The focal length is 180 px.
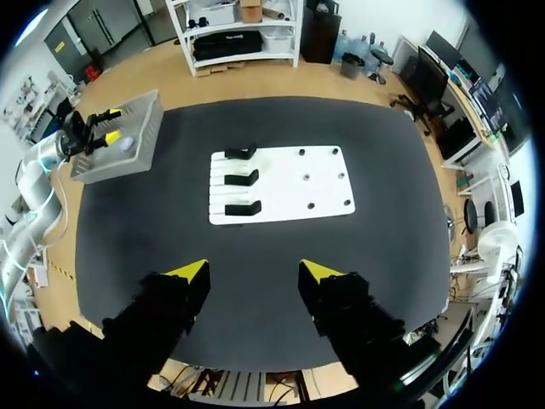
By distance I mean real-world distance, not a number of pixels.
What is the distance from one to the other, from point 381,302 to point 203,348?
0.392 metres

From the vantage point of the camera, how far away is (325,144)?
39.3cm

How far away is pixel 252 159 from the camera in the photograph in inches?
14.90

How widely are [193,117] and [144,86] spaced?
7.244ft

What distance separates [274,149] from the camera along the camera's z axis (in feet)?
1.263

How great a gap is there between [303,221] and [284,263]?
0.089m

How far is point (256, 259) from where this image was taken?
324 millimetres

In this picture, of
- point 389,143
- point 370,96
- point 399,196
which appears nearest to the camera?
point 399,196

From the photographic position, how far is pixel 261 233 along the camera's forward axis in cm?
33.8

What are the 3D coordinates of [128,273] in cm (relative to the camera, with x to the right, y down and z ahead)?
(-31.1, 17.5, 31.2)

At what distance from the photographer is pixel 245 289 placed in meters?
0.307

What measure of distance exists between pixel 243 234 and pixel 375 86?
231.5 cm

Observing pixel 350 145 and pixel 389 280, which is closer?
pixel 389 280

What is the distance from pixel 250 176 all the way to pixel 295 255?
17.0 cm

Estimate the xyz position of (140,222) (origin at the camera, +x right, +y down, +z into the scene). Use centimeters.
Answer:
(-27.8, 5.6, 35.0)

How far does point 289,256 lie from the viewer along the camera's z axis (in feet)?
1.060

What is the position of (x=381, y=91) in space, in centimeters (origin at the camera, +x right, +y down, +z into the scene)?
(141.3, -126.2, 148.6)

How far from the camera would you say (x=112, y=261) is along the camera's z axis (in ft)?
1.046

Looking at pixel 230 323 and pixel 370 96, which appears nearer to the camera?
pixel 230 323

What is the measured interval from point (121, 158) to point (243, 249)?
45.0cm

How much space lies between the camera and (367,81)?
153.9 centimetres

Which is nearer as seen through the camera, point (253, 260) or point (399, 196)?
point (253, 260)

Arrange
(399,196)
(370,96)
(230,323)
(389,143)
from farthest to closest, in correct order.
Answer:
(370,96) → (389,143) → (399,196) → (230,323)
